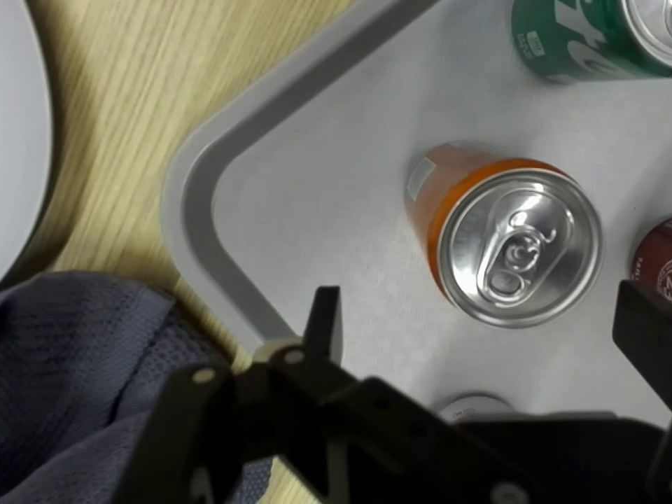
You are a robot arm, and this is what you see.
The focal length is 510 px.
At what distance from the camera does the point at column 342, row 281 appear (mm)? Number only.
272
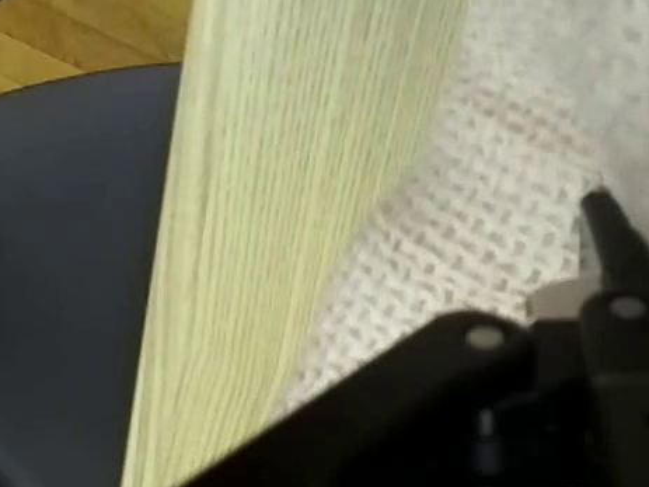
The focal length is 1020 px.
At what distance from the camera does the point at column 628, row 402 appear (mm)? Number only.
97
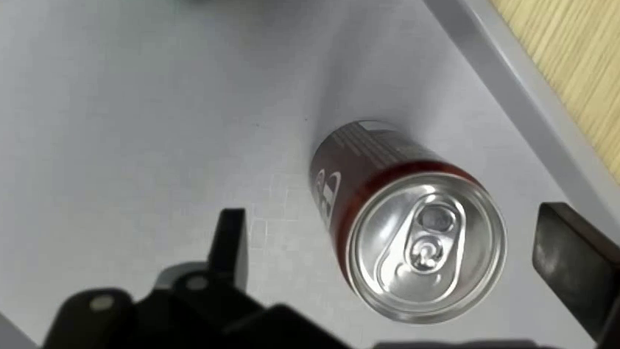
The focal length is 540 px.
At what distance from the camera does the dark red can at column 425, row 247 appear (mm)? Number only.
178
